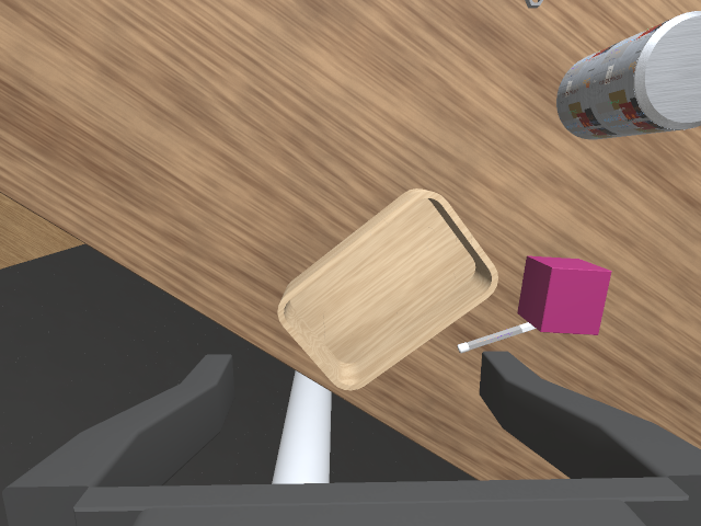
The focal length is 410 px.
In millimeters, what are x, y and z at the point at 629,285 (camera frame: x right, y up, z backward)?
(283, -23, -431)

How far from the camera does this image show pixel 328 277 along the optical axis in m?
0.416

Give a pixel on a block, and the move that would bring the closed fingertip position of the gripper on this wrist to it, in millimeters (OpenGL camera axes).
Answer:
[563,295], offset (187, 12, -226)

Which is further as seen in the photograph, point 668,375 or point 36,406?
point 36,406

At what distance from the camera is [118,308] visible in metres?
0.953

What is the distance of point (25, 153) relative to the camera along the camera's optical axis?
382 millimetres

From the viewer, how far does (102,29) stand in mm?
361

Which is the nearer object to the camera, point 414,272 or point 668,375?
point 414,272

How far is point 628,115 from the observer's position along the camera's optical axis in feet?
1.004

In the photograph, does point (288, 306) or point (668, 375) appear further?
point (668, 375)

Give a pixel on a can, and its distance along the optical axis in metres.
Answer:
[655, 79], 0.282 metres

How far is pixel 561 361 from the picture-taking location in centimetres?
44.7

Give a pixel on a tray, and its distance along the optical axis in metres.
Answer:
[387,289], 0.420 metres

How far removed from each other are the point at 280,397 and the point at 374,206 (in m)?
0.780

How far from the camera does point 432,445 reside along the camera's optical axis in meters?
0.466

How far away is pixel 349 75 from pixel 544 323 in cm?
28.8

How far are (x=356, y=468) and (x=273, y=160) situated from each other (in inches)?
32.84

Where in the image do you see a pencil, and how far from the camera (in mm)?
[494,338], 429 mm

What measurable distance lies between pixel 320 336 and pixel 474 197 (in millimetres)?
208

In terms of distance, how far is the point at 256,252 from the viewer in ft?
1.347

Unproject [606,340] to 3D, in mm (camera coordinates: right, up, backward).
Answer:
(268, -81, -443)
